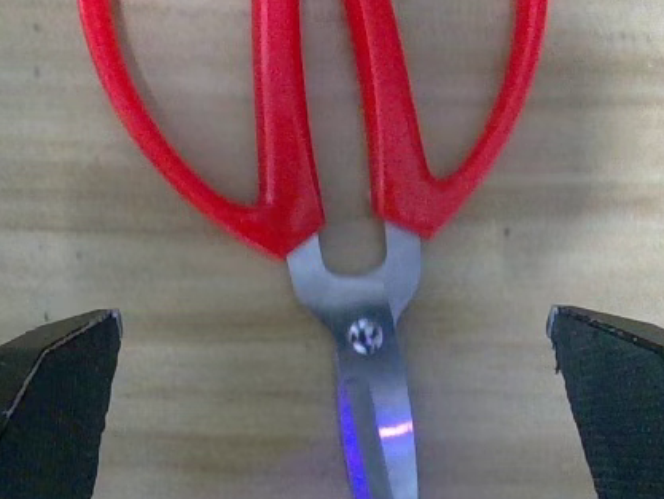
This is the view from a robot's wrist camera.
In this image, the depth of the spot at (x=166, y=223) is roughly 11.7 cm.
The estimated depth of the spot at (x=507, y=367) from the camera is 12.9 cm.
The spot at (x=158, y=115) appears at a camera distance of 11.6 cm.
The straight-line distance between the spot at (x=507, y=367) and the spot at (x=0, y=294) is 10.1 cm.
